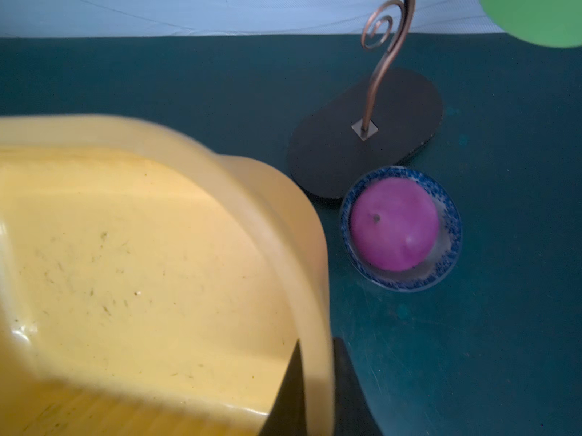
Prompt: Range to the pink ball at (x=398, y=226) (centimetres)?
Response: 21.2 cm

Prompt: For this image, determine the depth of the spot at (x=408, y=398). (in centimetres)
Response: 24.0 cm

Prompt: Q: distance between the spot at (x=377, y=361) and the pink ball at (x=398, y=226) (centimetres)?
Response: 14.1 cm

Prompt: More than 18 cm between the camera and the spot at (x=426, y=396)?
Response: Yes

